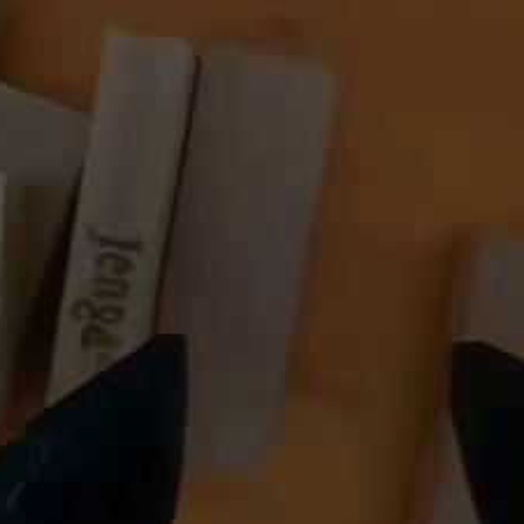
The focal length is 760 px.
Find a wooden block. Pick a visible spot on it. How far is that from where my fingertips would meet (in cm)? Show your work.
Where the fingertips would meet: pixel (328, 363), depth ≈ 10.9 cm
Wooden block: pixel (265, 96), depth ≈ 13.3 cm
Ahead = object depth - fingertip depth = 13.3 - 10.9 = 2.4 cm
Right of the fingertips ≈ -0.9 cm
Down from the fingertips ≈ -4.3 cm
Total distance = √(ahead² + right² + down²) = √(2.4² + (-0.9)² + (-4.3)²) = 5.0 cm
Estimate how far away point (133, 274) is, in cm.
12.7
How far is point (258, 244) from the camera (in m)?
0.13
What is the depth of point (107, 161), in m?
0.12
